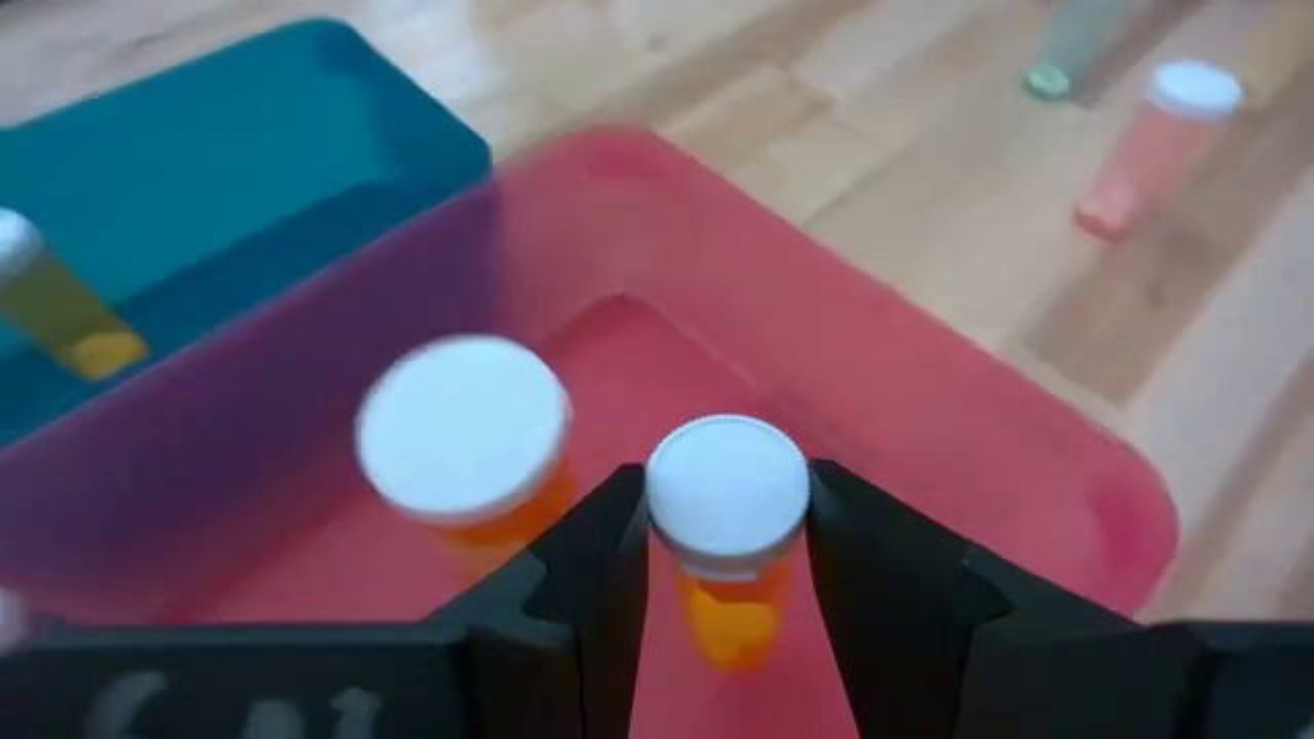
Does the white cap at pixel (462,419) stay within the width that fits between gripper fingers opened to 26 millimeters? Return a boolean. false
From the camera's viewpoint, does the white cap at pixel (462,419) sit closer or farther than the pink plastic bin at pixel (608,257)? closer
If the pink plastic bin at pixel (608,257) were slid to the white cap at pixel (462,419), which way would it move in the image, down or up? down
